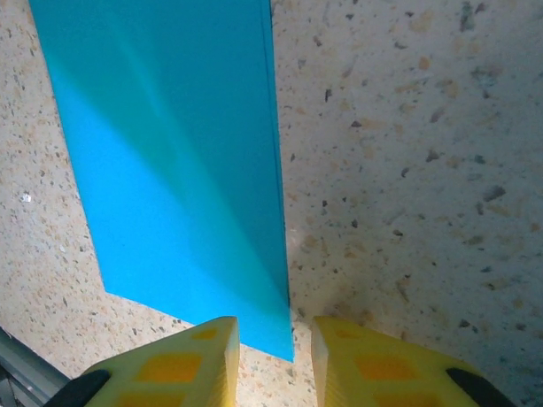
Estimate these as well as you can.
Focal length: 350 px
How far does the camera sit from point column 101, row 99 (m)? About 0.120 m
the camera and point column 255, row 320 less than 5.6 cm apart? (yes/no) No
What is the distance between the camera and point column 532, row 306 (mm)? About 65 mm
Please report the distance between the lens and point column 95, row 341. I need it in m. About 0.179 m
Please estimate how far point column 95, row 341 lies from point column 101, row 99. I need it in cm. About 12.7 cm
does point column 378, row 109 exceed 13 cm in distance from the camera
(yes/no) No
